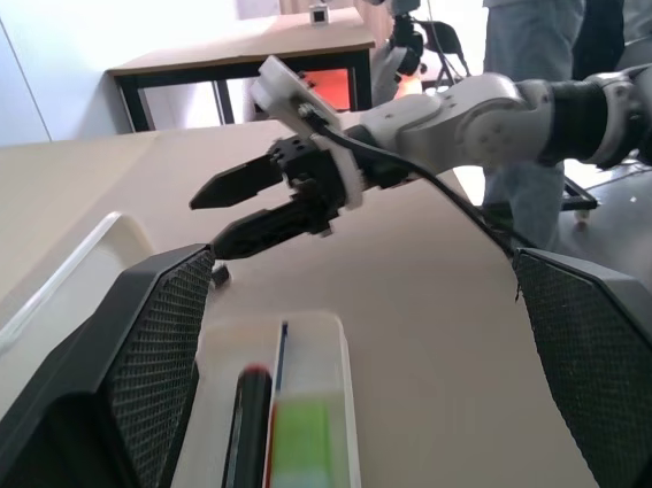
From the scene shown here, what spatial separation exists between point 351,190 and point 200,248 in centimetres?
20.3

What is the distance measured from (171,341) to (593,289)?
7.1 cm

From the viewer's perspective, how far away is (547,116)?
30.4 cm

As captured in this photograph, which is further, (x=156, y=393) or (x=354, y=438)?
(x=354, y=438)

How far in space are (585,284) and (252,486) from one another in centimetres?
17.1

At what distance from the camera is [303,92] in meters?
0.26

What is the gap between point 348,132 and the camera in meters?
0.31

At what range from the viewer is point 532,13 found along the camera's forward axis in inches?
36.08

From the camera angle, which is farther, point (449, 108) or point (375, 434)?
point (449, 108)

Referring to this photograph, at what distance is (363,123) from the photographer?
0.32 meters

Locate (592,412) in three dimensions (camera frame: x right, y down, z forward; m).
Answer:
(0.044, 0.028, 0.073)

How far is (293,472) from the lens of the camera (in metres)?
0.20

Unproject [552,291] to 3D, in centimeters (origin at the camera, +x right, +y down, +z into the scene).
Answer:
(4.4, 0.9, 8.6)

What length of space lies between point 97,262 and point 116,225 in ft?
0.09

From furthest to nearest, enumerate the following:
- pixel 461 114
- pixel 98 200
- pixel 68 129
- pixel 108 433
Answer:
pixel 68 129, pixel 98 200, pixel 461 114, pixel 108 433

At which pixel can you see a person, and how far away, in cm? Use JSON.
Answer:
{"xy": [542, 24], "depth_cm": 91.9}

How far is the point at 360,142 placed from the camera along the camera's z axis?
0.933 ft

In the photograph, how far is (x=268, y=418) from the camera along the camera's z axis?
22.5cm
